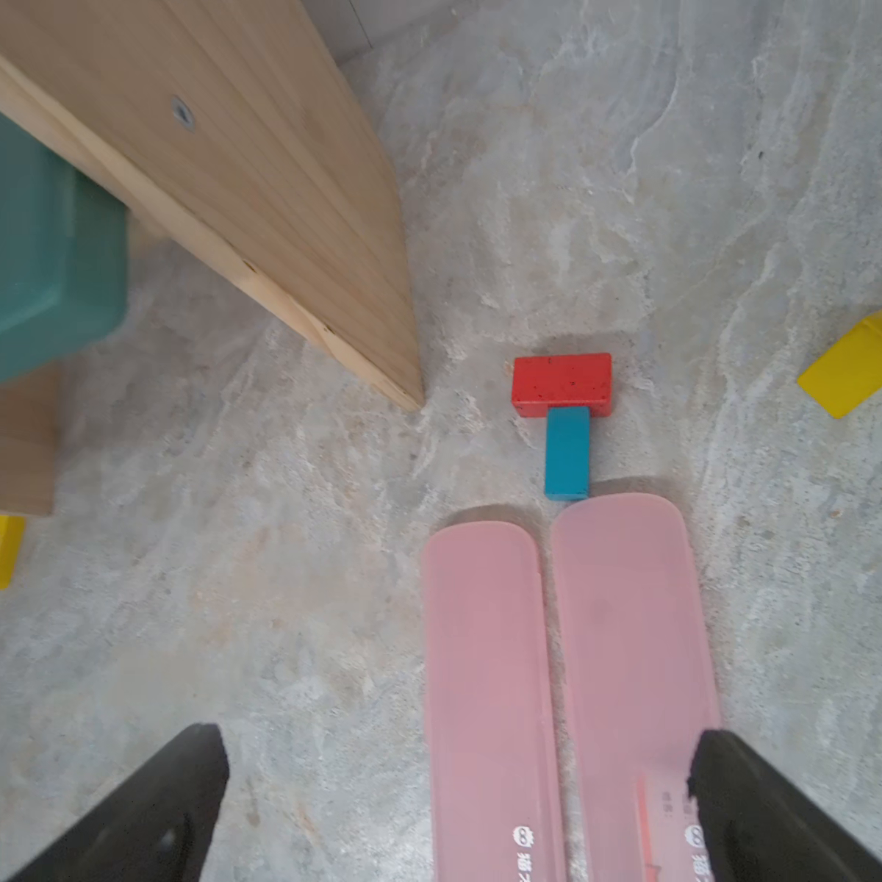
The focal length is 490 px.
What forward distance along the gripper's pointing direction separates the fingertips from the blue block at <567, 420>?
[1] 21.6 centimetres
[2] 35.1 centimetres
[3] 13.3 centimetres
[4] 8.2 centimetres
1

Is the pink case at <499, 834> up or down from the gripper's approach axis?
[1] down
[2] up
1

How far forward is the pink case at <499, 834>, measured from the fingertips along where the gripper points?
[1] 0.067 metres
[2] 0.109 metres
2

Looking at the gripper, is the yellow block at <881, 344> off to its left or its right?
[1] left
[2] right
2

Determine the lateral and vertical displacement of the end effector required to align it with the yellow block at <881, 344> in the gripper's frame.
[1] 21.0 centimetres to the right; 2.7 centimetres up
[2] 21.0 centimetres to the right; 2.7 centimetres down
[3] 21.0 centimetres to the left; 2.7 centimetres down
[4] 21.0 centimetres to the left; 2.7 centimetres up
1

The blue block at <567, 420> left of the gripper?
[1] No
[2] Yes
1

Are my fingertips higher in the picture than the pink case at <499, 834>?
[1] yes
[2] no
1

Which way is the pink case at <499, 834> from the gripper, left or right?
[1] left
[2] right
2

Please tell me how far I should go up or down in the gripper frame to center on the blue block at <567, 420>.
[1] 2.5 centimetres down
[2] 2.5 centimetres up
1

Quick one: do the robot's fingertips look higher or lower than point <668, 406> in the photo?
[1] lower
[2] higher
1

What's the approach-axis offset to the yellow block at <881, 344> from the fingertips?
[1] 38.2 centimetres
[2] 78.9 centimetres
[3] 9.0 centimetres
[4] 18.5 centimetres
4

